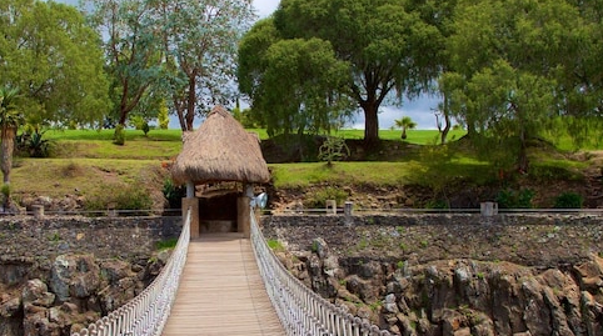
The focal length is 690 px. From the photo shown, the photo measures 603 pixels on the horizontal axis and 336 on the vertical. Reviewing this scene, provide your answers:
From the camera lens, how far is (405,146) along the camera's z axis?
35978 millimetres

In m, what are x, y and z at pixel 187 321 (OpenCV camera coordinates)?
(-1.85, 2.47, 11.06)

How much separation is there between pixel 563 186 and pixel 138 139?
22.7 m

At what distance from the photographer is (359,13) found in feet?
106

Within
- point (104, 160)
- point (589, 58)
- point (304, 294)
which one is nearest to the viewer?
point (304, 294)

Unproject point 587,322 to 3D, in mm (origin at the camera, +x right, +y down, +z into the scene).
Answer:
(6603, 3608, 16930)

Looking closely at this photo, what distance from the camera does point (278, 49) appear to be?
3143cm

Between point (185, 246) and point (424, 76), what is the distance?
2031cm

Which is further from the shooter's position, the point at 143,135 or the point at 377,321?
the point at 143,135

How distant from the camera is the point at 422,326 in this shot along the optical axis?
17.5 meters

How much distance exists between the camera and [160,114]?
159 feet

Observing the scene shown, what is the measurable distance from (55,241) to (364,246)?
30.0ft

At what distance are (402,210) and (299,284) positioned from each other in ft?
49.2

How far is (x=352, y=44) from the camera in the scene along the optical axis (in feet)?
109

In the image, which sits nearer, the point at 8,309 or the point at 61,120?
the point at 8,309

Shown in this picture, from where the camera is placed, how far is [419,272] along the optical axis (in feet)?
63.3

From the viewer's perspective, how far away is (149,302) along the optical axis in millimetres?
9410

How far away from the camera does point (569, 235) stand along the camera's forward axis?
2088cm

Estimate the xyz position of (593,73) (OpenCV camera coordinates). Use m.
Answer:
(10.48, -3.45, 26.17)

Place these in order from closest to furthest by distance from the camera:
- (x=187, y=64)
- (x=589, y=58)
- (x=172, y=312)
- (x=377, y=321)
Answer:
(x=172, y=312) < (x=377, y=321) < (x=589, y=58) < (x=187, y=64)

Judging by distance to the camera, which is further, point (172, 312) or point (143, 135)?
point (143, 135)

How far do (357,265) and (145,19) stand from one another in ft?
79.0

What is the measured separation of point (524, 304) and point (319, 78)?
16422 mm
